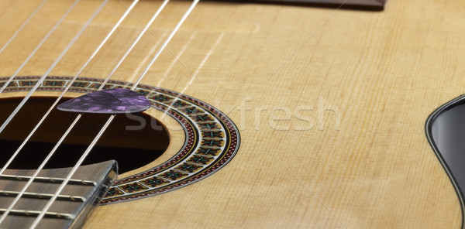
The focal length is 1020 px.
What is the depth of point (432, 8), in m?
0.421
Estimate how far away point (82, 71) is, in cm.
36.9
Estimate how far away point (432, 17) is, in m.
0.413
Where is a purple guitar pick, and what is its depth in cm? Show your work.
Pixel: (108, 102)
Edge pixels: (56, 107), (148, 100)
Apparent size = √((148 - 56)² + (107 - 100)²) = 92 px
Actual size ≈ 2.8 cm
Depth = focal length × actual size / apparent size = 1020 × 2.8 / 92 = 31.0 cm
